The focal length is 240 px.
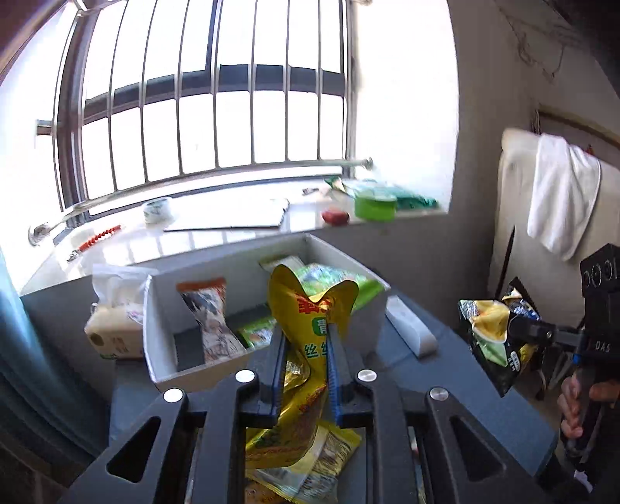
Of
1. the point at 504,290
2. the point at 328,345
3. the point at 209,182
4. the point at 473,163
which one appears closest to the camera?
the point at 328,345

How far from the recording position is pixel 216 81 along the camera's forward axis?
22.35 inches

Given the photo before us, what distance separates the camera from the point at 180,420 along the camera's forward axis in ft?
0.182

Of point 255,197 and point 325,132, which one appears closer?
point 255,197

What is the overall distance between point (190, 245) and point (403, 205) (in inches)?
22.11

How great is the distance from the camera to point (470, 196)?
25.23 inches

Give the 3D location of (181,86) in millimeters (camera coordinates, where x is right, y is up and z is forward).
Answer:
(-407, 602, 533)

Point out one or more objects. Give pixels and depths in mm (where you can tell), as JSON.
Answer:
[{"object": "thin plastic bag", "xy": [112, 322], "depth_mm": 272}, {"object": "yellow snack bag", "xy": [306, 310], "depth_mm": 117}, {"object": "white divided box", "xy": [163, 333], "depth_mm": 293}, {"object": "grey-blue table", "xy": [457, 372], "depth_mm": 292}, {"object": "orange-topped packet", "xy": [209, 314], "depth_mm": 311}, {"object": "small green packet", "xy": [256, 333]}]

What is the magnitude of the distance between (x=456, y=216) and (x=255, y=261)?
65.3 cm

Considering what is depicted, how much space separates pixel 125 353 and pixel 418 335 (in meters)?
0.476

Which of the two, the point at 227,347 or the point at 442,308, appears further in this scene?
the point at 442,308

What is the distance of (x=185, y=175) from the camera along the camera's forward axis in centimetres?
68.2

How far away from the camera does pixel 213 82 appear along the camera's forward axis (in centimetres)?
56.6

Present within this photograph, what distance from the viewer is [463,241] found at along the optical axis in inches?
28.74

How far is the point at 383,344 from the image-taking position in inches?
14.20

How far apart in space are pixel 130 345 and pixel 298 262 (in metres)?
0.318

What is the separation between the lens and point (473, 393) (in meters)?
0.253

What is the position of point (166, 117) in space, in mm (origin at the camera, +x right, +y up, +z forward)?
(-462, 503, 575)
